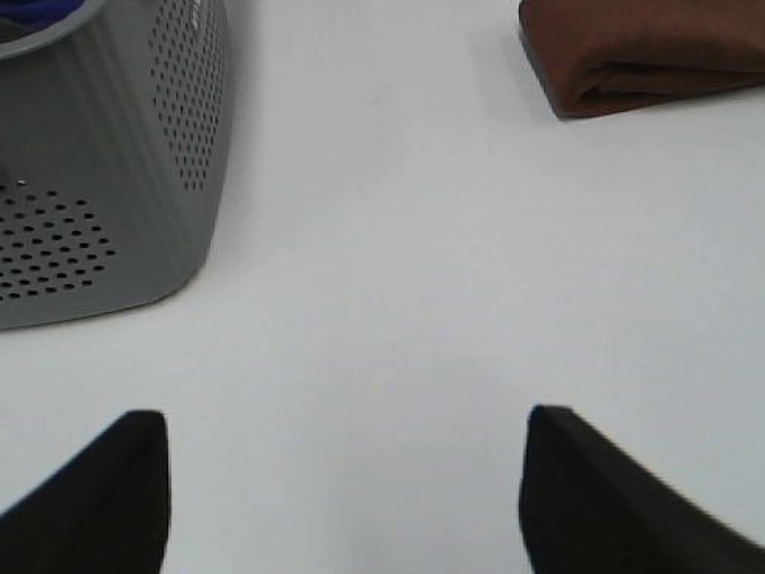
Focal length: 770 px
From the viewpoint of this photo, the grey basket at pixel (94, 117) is 35.8 centimeters away.
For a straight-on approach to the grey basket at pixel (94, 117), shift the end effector 11.2 centimeters to the left and 0.7 centimeters up.
